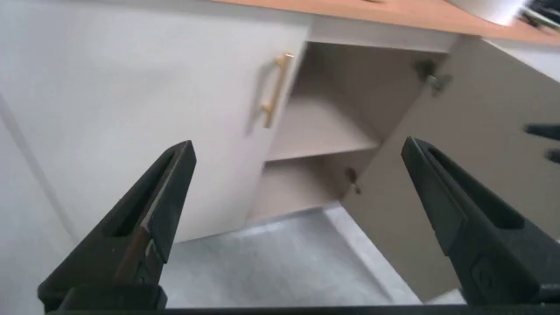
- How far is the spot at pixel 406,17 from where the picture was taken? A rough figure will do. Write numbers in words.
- four hundred forty-one millimetres
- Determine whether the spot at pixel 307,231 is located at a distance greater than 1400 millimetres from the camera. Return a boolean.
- false
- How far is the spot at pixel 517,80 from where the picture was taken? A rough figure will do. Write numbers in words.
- four hundred ninety-eight millimetres
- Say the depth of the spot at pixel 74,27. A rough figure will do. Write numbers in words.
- two hundred ninety-eight millimetres
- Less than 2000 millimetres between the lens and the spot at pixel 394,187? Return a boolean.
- true
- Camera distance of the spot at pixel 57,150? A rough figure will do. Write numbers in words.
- four hundred twelve millimetres
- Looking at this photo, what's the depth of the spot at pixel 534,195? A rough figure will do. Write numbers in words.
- five hundred twenty-two millimetres
